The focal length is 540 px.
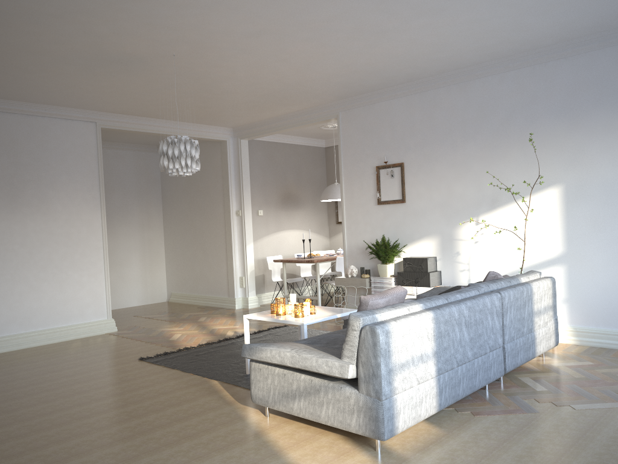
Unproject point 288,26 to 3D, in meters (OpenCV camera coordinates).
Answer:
(-0.16, -1.67, 4.18)

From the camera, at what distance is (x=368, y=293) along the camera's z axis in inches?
263

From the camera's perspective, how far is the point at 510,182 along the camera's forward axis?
538 centimetres

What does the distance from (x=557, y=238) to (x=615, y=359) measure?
1223 millimetres

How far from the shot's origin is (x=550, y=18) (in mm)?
4273

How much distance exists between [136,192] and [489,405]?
291 inches

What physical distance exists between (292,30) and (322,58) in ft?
2.64

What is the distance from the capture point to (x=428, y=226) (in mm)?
6051

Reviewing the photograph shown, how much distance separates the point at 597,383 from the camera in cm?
382

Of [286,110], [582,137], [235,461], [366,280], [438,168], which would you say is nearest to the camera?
[235,461]

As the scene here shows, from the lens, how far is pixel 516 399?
3583 millimetres

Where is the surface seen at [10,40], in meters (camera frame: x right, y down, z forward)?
(-2.34, -1.56, 4.19)

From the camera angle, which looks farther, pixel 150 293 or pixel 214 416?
pixel 150 293

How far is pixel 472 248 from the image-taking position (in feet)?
18.7

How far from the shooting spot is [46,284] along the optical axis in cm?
630

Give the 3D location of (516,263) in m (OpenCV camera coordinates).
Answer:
(2.09, 0.23, 5.38)

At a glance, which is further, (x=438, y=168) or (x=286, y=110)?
(x=286, y=110)

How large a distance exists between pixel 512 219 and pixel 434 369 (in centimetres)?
278

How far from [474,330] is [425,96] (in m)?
3.33

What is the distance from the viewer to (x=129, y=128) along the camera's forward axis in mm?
7089

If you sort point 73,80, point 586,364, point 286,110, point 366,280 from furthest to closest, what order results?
point 286,110, point 366,280, point 73,80, point 586,364

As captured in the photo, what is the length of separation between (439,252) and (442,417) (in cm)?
289

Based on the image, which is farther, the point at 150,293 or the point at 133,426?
the point at 150,293
